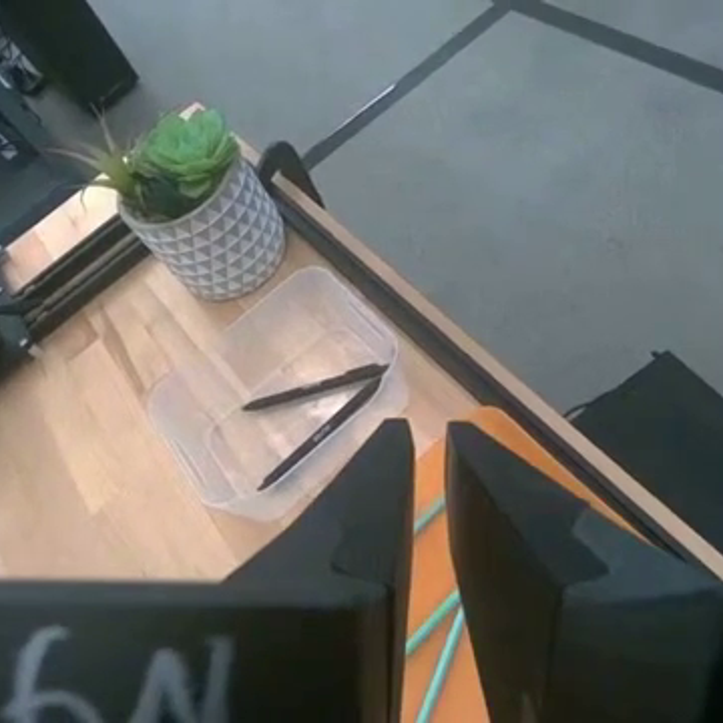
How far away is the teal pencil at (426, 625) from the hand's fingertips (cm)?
The teal pencil at (426, 625) is 40.5 cm away.
